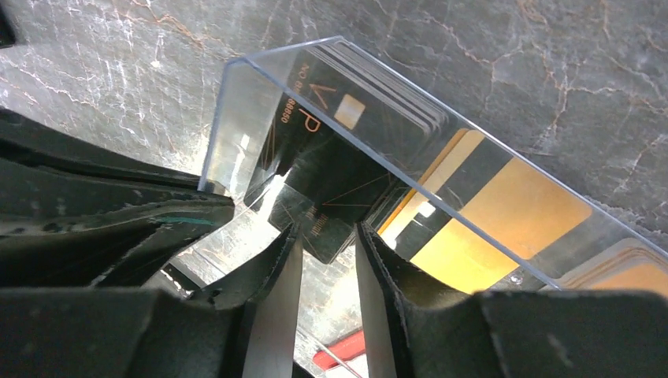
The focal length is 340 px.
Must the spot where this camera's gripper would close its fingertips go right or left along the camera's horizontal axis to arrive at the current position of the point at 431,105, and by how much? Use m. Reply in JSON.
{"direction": "right", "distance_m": 0.038}

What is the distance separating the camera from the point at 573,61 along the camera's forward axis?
0.360 ft

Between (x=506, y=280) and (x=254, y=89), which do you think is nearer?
(x=254, y=89)

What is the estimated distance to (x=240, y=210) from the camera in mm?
223

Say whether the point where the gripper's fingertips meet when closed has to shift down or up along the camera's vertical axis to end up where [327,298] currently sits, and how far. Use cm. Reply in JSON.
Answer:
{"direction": "down", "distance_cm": 5.5}

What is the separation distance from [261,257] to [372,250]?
0.03 metres

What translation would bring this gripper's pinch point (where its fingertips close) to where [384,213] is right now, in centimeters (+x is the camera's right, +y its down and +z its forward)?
(2.4, -0.7, -0.1)

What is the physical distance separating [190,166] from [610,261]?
0.752 feet

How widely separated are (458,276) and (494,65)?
0.10 meters

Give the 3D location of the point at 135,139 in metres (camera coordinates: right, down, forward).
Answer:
(-0.140, -0.036, 0.240)

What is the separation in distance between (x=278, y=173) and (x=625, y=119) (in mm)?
127

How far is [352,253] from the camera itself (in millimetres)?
196

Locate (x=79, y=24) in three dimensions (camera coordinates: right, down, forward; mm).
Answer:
(-157, -103, 209)

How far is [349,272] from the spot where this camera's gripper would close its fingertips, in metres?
0.07

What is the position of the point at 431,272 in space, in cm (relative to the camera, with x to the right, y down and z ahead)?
(4.9, 4.1, 16.9)

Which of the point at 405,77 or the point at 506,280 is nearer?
the point at 405,77

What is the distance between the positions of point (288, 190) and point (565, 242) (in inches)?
4.62

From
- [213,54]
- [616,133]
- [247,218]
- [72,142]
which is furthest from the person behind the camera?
[247,218]

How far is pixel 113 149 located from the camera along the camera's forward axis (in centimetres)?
25.9

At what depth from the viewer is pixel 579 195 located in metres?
0.13

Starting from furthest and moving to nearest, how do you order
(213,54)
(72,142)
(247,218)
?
(247,218) → (213,54) → (72,142)

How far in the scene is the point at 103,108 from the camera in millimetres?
240

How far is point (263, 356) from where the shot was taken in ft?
0.20

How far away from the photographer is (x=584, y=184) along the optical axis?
0.411 feet

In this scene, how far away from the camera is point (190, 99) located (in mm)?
197

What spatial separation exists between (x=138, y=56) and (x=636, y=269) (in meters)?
0.27

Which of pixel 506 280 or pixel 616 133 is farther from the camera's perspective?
pixel 506 280
